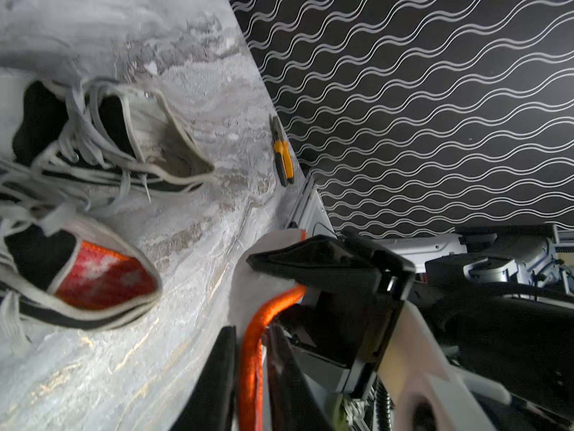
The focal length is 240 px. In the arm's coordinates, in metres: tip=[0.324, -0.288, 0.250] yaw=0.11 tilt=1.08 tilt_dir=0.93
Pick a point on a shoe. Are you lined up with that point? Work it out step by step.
Shoe: pixel (122, 123)
Where the gripper would land if it went straight down: (253, 339)
Offset right in the picture ~ -0.004 m
Offset up in the picture ~ 0.139 m
Picture right, in the arm's axes = (cos(yaw), sin(yaw)) = (cos(0.11), sin(0.11)) = (0.994, 0.110)
Picture up, in the arm's axes = (-sin(yaw), cos(yaw)) = (-0.110, 0.994)
Move = offset right * picture right + offset up * picture up = -0.004 * (0.994, 0.110) + 0.139 * (-0.110, 0.994) = (-0.019, 0.138) m
New position = tip + move = (0.324, -0.288) + (-0.019, 0.138) = (0.305, -0.150) m
Distance to move = sqrt((-0.019)**2 + 0.138**2) = 0.139 m
Lined up (within 0.02 m)? 0.139 >= 0.02, so no
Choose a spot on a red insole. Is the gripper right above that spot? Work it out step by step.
Red insole: pixel (104, 280)
Where the gripper would land if it went straight down: (253, 339)
Offset right in the picture ~ 0.024 m (as if seen from straight overhead; perspective puts the point's pixel left of the landing spot)
Offset up in the picture ~ 0.013 m
Picture right, in the arm's axes = (cos(yaw), sin(yaw)) = (cos(0.11), sin(0.11)) = (0.994, 0.110)
Picture up, in the arm's axes = (-sin(yaw), cos(yaw)) = (-0.110, 0.994)
Move = offset right * picture right + offset up * picture up = 0.024 * (0.994, 0.110) + 0.013 * (-0.110, 0.994) = (0.022, 0.016) m
New position = tip + move = (0.324, -0.288) + (0.022, 0.016) = (0.346, -0.272) m
Distance to move = sqrt(0.022**2 + 0.016**2) = 0.027 m
Lined up (within 0.02 m)? 0.027 >= 0.02, so no
